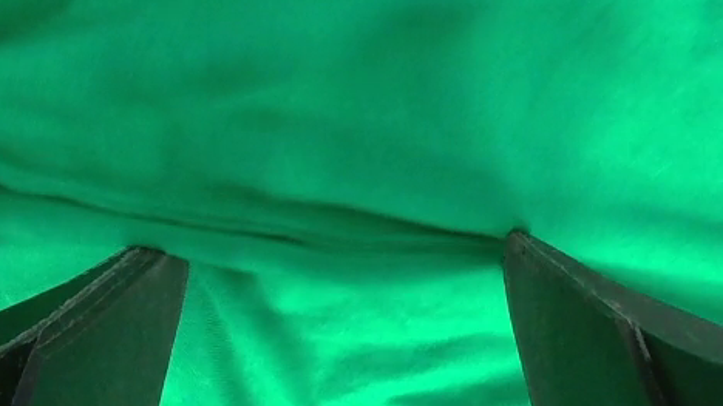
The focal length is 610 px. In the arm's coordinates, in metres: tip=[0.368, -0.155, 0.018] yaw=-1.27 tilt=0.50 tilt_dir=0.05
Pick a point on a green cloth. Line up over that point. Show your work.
Green cloth: pixel (305, 47)
Spot straight below the gripper: (343, 247)
Error right in the image ≈ -0.008 m
Error up in the image ≈ 0.049 m
Image right, in the arm's axes = (cos(yaw), sin(yaw)) = (cos(-1.27), sin(-1.27)) = (0.296, -0.955)
Image up, in the arm's axes = (-sin(yaw), cos(yaw)) = (0.955, 0.296)
Move = error right × image right + error up × image up = -0.008 × (0.296, -0.955) + 0.049 × (0.955, 0.296) = (0.044, 0.022) m
New position = tip + move = (0.368, -0.155) + (0.044, 0.022) = (0.412, -0.133) m
Distance to move = √(0.044² + 0.022²) = 0.049 m
Lined up before the move (within 0.02 m)? 0.049 ≥ 0.02, so no
